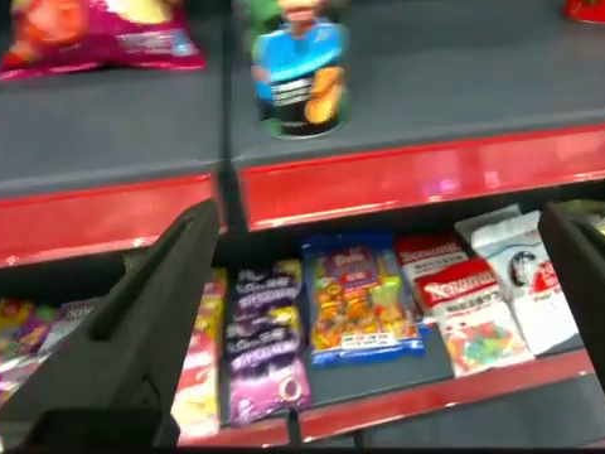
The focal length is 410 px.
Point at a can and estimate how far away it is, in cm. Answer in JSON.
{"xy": [296, 33], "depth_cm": 23.2}
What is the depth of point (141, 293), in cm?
8.8
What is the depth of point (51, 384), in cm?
6.7
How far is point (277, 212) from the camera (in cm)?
26.7
